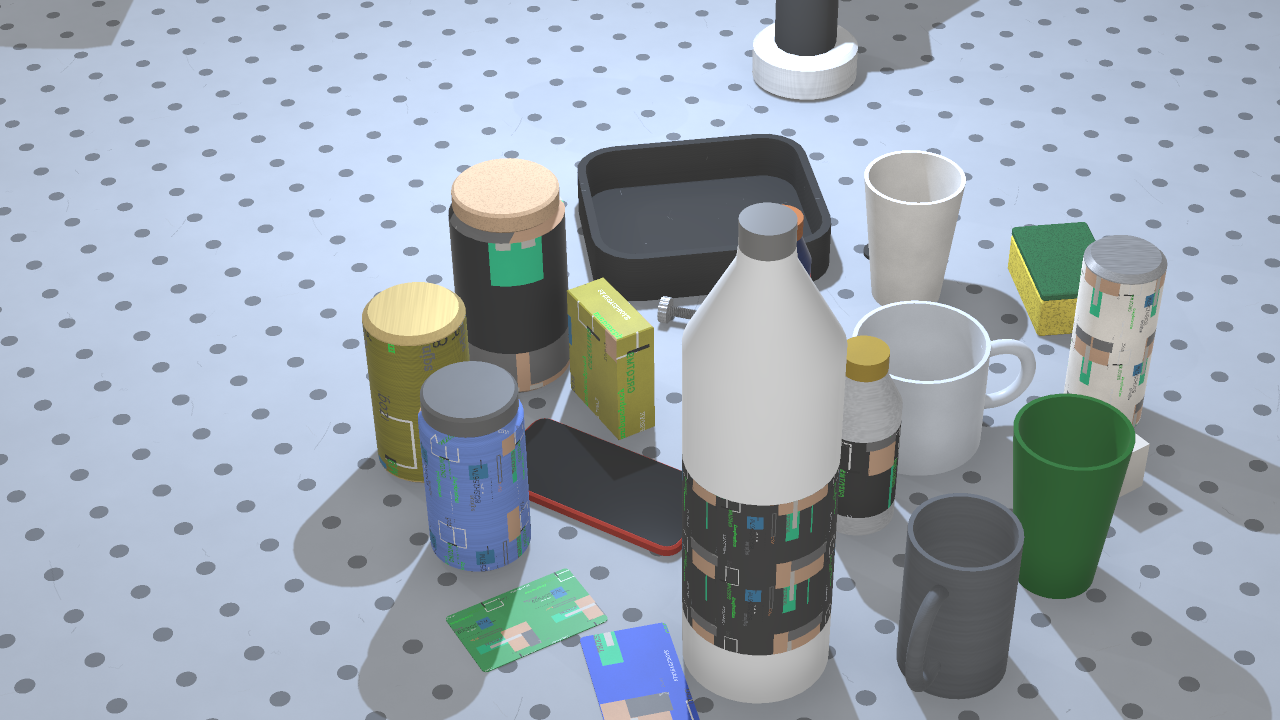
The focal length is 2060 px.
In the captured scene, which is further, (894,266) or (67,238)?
(67,238)

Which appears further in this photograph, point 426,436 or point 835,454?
point 426,436

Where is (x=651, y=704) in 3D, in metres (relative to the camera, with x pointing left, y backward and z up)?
(-0.007, -1.201, -0.201)

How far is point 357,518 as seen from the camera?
1.33 m

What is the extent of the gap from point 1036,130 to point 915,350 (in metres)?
0.37

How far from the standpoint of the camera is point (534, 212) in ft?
4.42

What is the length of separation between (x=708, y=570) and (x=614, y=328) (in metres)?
0.25

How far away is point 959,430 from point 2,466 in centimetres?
63.8

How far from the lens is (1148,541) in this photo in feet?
4.29

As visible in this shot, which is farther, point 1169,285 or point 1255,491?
point 1169,285

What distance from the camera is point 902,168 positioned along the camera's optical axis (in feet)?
4.90

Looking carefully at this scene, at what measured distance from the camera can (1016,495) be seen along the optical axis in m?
1.24

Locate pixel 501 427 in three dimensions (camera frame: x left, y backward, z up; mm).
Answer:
(83, -1227, -40)

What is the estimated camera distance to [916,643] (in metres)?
1.14

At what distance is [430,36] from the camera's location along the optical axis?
1840 millimetres

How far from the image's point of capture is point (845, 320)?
149.6 centimetres

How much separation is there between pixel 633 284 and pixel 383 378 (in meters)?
0.26
